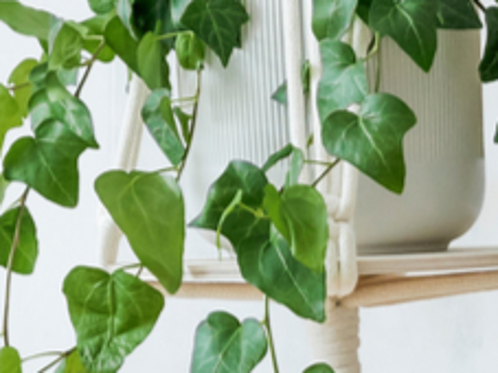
In the real world, how long is the ribbed planter seen at (400, 75)? Use cm. Answer: 15 cm.
Can you estimate how long the heart-shaped leaf seen at (150, 220) is? Use cm. Answer: 6 cm.
I'd like the distance from the camera to the rope knot seen at (341, 345). Use cm. Answer: 107 cm.
